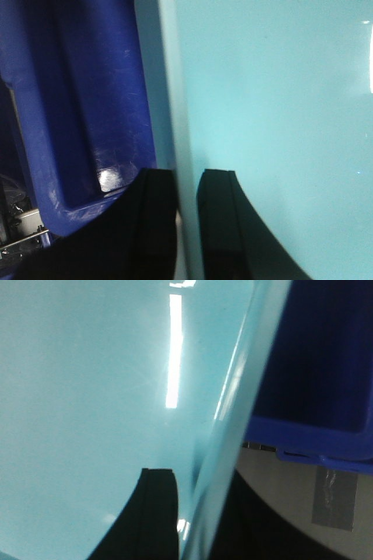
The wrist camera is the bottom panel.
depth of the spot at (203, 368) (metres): 0.164
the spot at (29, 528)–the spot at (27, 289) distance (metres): 0.148
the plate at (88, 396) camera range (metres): 0.172
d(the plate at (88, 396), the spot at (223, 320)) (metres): 0.091
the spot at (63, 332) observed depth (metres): 0.177
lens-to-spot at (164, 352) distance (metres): 0.164
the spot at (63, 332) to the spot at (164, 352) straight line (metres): 0.065
